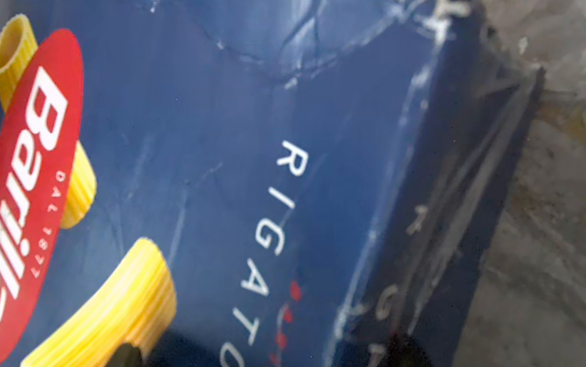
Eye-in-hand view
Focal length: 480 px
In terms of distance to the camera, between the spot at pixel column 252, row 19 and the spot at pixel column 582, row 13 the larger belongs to the spot at pixel column 582, row 13.
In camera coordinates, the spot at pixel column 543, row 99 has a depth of 4.7 in.
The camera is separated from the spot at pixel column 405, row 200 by 2.5 in.
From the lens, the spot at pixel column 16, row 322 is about 4.8 in away.
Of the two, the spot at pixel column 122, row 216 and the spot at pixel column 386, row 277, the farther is the spot at pixel column 122, row 216.
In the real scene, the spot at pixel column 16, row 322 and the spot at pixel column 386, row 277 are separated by 3.9 in, point to point.
